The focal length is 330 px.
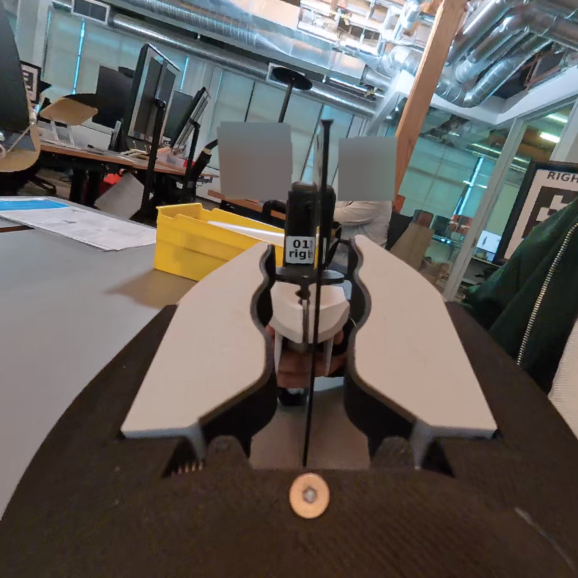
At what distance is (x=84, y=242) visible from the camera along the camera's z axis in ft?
1.926

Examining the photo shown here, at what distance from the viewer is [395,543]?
46 millimetres

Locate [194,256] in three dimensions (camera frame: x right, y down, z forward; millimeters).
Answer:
(-151, -55, 552)

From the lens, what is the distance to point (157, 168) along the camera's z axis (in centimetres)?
345.8

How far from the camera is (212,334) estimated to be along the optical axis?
0.086 m

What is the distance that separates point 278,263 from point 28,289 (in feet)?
1.026

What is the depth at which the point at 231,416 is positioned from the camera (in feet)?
0.229

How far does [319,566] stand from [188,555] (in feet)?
0.057

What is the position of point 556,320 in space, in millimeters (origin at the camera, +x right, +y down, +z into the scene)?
(274, 31, 320)

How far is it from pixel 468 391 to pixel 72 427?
7.9 centimetres

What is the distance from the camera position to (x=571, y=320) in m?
0.316

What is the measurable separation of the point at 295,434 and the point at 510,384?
0.249 metres

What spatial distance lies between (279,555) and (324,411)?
29.9 centimetres

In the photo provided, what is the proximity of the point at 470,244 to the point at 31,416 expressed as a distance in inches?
170.64

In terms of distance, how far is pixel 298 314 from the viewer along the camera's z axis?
204mm

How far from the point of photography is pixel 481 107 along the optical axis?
385.5 cm

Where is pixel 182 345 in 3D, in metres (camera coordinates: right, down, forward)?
(-0.025, 0.013, 0.084)

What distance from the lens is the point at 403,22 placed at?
9.111 ft
